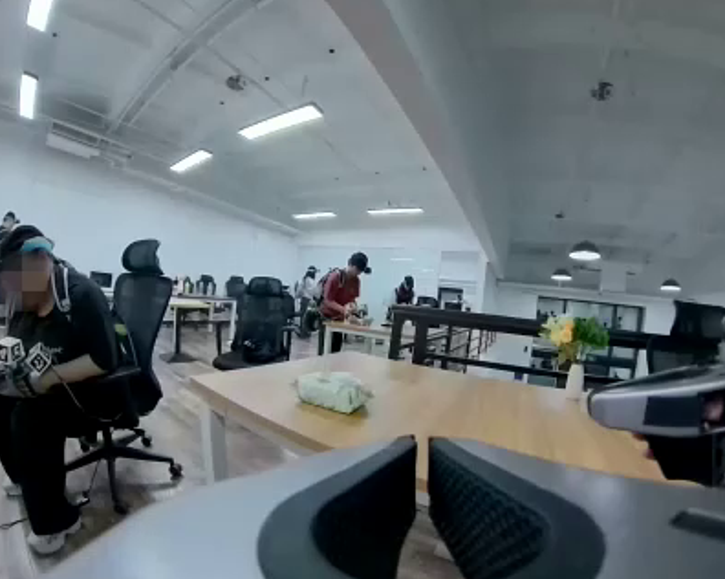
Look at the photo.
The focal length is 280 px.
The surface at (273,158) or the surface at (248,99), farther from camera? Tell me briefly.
I think the surface at (273,158).
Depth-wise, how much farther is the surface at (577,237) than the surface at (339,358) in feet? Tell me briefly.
Roughly 12.7 feet farther from the camera.
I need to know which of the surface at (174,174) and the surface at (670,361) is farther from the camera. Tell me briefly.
My answer is the surface at (174,174).
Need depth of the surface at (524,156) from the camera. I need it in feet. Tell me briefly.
It's about 11.1 feet away.
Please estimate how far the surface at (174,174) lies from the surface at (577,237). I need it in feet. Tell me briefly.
Approximately 27.6 feet.
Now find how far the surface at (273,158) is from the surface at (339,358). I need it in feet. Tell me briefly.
16.9 feet
